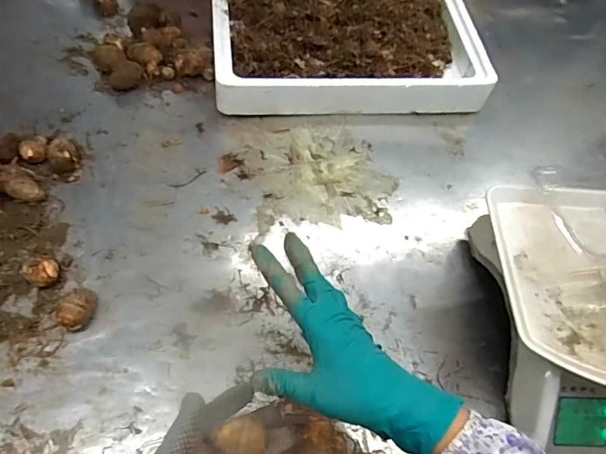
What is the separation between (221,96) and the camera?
718mm

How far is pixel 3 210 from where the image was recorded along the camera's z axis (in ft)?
1.99

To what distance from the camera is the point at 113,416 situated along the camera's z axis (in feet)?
1.57

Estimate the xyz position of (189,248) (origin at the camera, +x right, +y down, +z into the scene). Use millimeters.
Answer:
(-155, 31, 610)

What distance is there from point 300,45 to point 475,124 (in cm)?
31.9

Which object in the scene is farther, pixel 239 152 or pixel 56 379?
pixel 239 152

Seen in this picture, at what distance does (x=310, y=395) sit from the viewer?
34.4 centimetres

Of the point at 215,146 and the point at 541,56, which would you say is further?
the point at 541,56

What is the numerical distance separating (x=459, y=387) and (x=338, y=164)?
357 millimetres

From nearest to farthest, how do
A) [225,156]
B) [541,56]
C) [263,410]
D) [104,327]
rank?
1. [263,410]
2. [104,327]
3. [225,156]
4. [541,56]

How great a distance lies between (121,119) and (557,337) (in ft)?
2.20

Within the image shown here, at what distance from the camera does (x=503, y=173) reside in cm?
75.5

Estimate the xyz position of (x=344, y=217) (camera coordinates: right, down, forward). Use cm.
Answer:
(5.7, -1.2, 66.3)

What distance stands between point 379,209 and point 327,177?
93 millimetres

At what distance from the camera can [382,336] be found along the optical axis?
570 mm

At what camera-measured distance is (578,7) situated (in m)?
1.01

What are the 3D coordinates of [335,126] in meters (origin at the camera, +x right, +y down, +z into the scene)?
(0.050, -0.160, 0.767)

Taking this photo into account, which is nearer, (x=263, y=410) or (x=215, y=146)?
(x=263, y=410)

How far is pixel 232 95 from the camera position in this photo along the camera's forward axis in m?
0.71

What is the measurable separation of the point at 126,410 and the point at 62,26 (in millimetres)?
721

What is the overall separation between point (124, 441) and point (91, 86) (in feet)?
1.89

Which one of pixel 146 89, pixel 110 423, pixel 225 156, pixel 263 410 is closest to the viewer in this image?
pixel 263 410

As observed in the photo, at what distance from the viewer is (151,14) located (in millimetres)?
820
